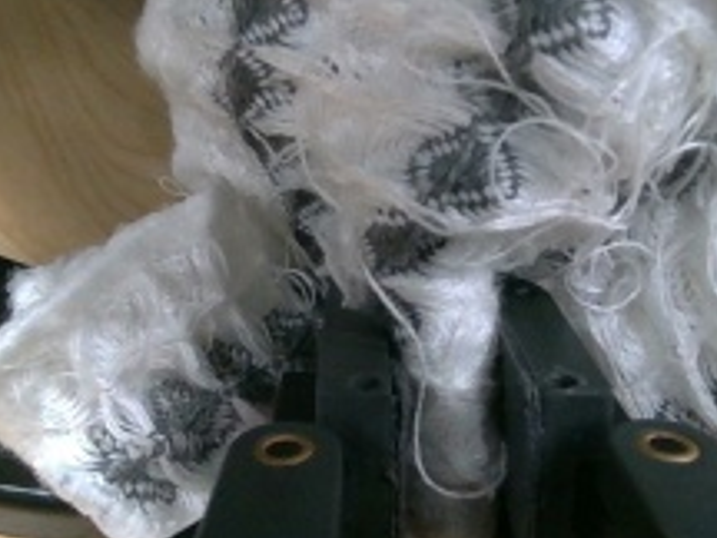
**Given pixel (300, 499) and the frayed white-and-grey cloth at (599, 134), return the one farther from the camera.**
the frayed white-and-grey cloth at (599, 134)

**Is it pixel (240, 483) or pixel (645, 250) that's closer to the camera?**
pixel (240, 483)

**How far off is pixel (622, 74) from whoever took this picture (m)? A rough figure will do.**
0.08 meters

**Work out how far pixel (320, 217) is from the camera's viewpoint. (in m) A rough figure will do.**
0.09 meters

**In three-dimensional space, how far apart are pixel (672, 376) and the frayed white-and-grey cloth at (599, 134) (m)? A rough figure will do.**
0.03 meters

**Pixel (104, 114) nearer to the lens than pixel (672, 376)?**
no

